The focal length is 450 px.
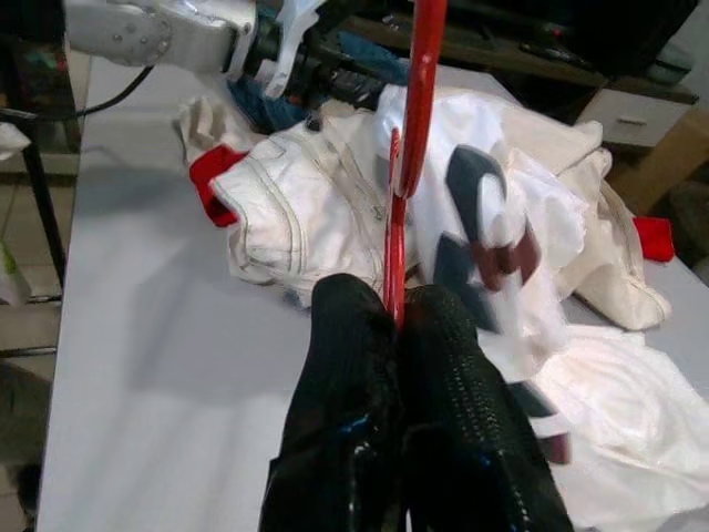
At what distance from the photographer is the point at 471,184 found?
0.247 meters

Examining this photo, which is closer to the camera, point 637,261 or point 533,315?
point 533,315

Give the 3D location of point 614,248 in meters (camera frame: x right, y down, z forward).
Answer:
(0.250, -0.012, 0.427)

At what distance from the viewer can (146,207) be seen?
37.1cm

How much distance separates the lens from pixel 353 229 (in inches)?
11.94

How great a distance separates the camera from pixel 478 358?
0.224ft

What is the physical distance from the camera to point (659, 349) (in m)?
0.444

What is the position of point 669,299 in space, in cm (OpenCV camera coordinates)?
(36.1, 4.3, 51.0)

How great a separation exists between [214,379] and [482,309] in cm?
17.1

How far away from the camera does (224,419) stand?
27.2 centimetres

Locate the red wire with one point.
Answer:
[421, 90]

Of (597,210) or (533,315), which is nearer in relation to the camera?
(533,315)

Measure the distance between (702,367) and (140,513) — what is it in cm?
50.2

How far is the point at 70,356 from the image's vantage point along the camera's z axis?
0.272m

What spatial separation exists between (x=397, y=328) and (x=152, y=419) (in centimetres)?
23.2

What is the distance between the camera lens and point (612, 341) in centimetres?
40.9

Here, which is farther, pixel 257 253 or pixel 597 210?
pixel 597 210

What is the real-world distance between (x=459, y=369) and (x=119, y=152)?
1.395 feet
